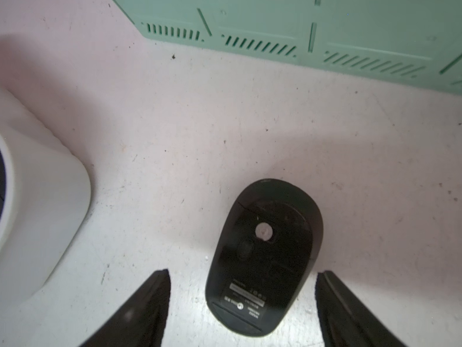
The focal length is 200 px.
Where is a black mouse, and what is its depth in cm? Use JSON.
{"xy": [266, 252], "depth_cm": 12.3}
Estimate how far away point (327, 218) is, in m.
0.14
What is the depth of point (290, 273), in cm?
11.9
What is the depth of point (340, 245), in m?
0.14
